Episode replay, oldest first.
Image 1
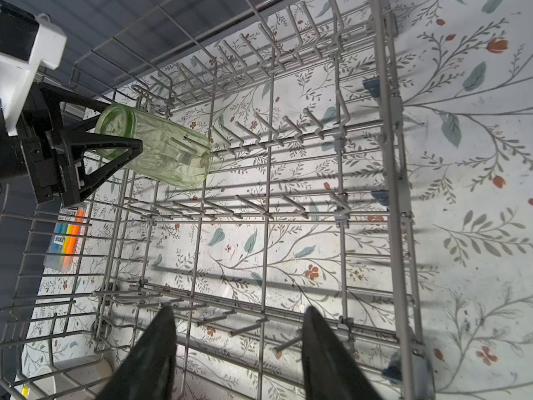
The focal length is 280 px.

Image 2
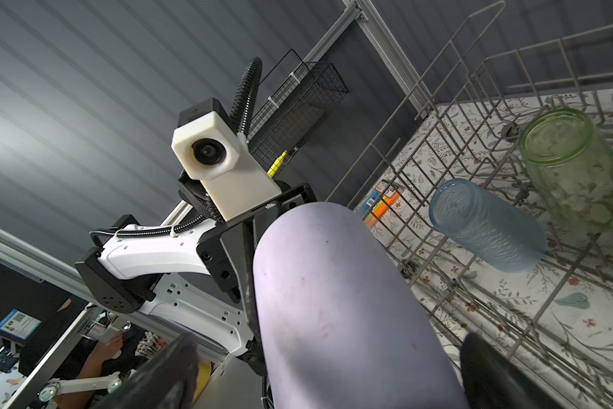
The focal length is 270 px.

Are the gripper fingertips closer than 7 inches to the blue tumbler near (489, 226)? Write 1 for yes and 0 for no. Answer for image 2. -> 0
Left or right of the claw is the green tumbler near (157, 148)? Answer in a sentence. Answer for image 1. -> Compared with the jaws, the green tumbler near (157, 148) is off to the left.
